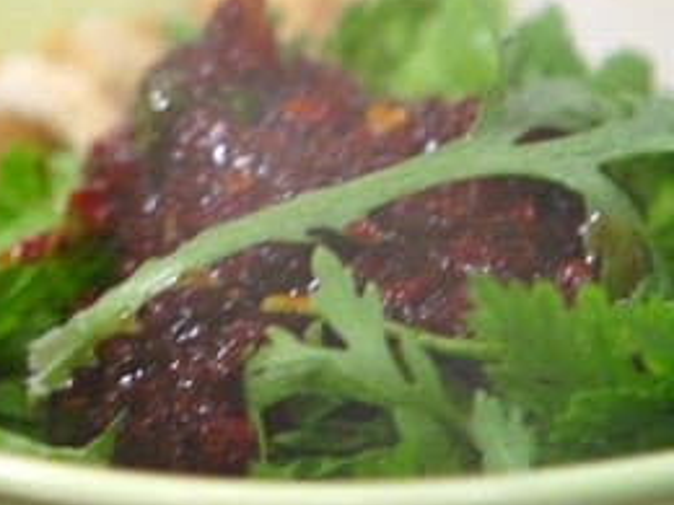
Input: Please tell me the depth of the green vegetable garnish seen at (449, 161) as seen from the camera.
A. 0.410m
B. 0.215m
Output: A.
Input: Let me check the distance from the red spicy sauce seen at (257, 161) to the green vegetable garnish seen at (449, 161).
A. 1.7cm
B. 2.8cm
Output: B.
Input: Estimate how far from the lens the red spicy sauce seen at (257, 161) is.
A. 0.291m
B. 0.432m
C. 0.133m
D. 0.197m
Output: B.
